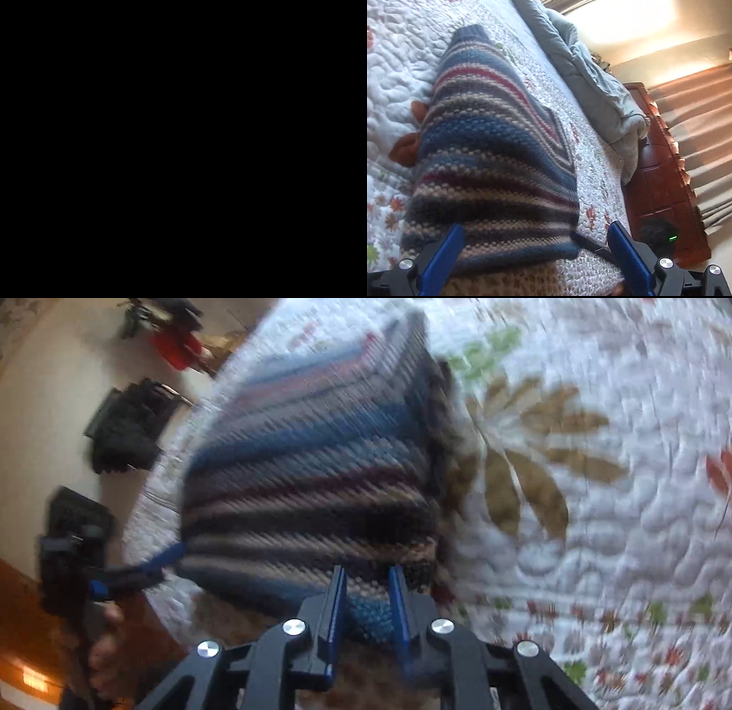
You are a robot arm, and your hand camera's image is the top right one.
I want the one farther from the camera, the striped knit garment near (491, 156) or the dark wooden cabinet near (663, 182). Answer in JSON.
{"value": "dark wooden cabinet"}

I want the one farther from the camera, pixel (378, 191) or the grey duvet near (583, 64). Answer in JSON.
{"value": "grey duvet near (583, 64)"}

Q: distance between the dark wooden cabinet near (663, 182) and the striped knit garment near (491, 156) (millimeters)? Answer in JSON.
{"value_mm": 1469}

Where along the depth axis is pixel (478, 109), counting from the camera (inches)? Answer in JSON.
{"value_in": 5.0}

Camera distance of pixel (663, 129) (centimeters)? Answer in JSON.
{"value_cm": 150.3}

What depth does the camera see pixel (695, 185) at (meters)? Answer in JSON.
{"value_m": 1.125}

